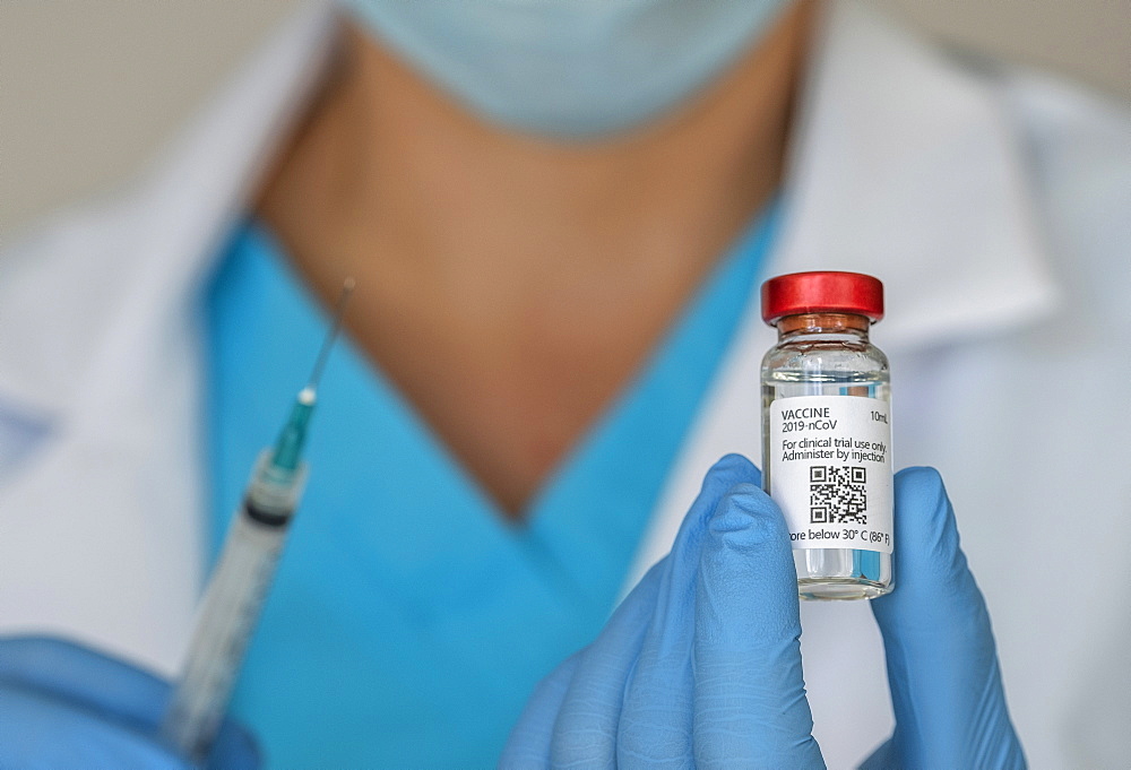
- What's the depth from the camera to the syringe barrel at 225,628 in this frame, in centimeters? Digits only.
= 32.9
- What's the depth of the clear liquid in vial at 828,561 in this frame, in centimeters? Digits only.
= 27.4
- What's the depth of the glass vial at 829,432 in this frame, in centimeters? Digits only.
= 26.7
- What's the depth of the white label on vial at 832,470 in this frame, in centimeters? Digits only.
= 26.7
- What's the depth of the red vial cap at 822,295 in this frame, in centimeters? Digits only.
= 27.0
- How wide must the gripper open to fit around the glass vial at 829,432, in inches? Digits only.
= 0.8
